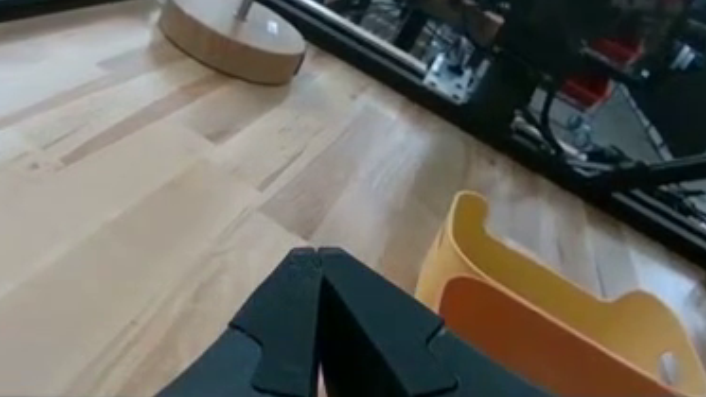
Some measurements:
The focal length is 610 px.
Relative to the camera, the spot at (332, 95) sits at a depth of 61 cm.
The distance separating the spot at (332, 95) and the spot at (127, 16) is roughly 21 cm.
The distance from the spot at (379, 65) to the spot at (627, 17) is 26 cm.
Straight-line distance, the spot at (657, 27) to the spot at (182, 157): 39 cm.
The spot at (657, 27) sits 52 cm from the camera.
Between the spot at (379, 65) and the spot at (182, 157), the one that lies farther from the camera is the spot at (379, 65).
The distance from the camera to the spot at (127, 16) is 53 cm.
